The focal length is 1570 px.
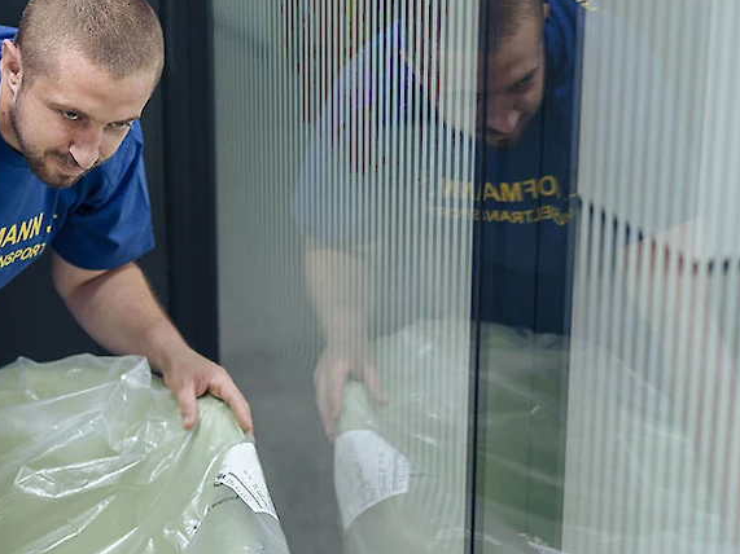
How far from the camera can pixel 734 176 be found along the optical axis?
113cm

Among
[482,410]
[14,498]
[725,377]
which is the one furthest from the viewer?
[14,498]

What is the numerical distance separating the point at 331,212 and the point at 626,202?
2.09ft

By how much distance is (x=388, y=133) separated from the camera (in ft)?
5.46

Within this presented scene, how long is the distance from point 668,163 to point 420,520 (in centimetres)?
63

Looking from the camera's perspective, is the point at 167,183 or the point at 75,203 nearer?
the point at 75,203

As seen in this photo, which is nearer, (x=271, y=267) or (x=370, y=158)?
(x=370, y=158)

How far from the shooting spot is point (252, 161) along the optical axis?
214 centimetres

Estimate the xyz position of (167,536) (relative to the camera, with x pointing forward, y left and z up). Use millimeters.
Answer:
(1793, 233, -299)

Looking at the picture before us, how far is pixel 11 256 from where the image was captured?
192 cm

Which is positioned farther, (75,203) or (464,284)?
(75,203)

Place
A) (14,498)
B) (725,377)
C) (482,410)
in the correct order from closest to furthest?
(725,377) → (482,410) → (14,498)

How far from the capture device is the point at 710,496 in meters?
1.20

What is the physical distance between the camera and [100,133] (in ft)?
5.62

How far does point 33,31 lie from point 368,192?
1.32 feet

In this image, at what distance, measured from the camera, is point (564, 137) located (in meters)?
1.30

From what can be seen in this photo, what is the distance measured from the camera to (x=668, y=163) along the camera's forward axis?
120 centimetres

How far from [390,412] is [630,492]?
471mm

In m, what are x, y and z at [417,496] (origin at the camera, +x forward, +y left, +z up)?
(1.69, -0.05, -0.24)

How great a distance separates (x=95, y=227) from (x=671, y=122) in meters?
1.03

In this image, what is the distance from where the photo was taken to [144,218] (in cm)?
208

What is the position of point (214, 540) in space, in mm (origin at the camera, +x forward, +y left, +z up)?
(1659, 166, -281)

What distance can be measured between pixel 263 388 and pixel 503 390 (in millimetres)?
748
